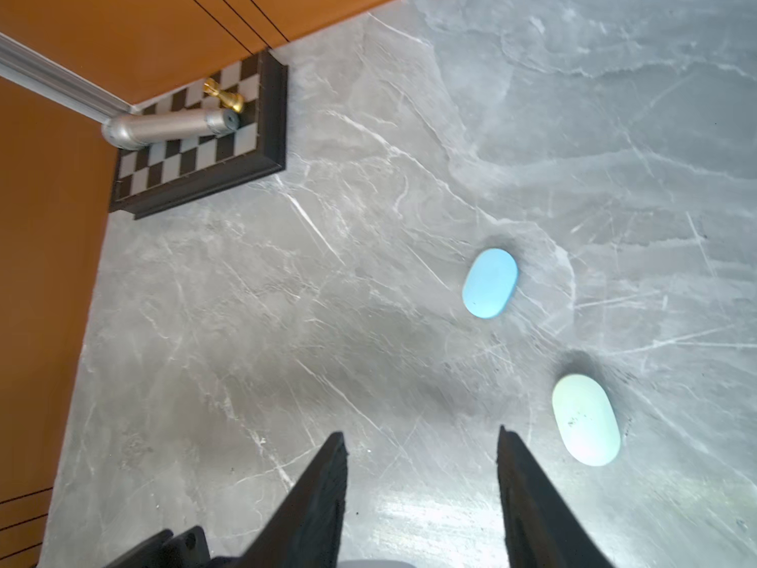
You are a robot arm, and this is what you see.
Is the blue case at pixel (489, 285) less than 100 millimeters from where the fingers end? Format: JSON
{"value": false}
